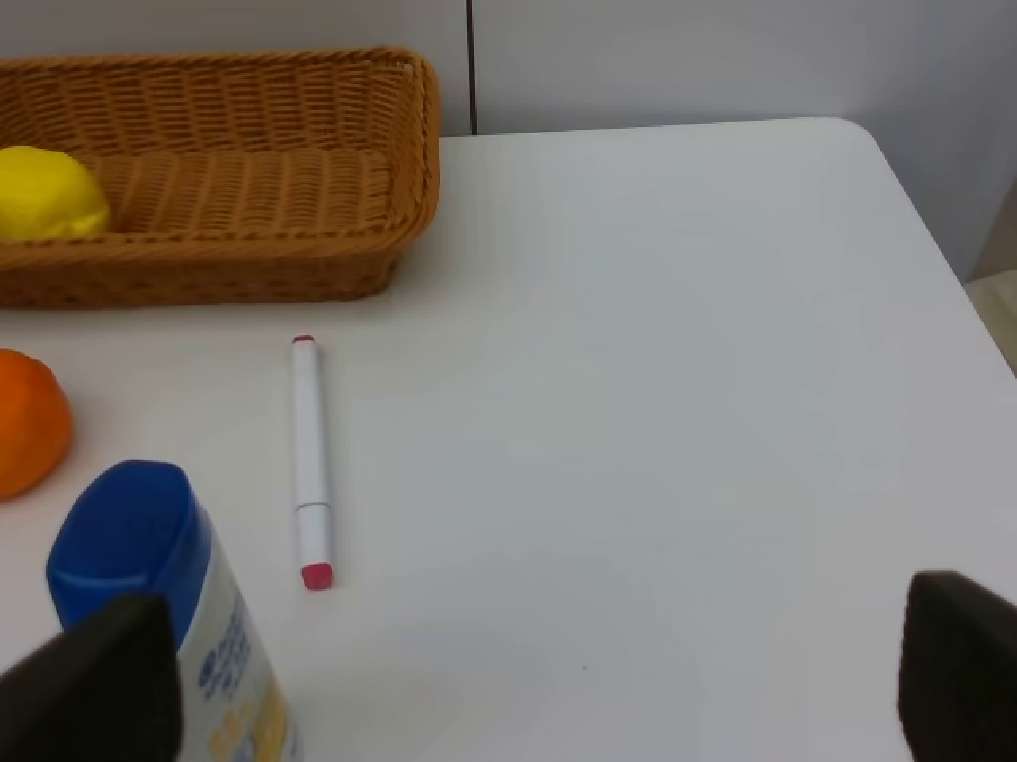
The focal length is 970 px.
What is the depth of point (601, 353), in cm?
51.5
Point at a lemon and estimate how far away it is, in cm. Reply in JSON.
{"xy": [51, 197], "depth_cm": 52.2}
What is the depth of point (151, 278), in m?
0.515
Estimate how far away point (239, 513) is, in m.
0.444
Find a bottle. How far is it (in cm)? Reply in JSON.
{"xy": [135, 532], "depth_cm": 25.0}
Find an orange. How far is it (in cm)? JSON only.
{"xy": [34, 404], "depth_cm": 43.7}
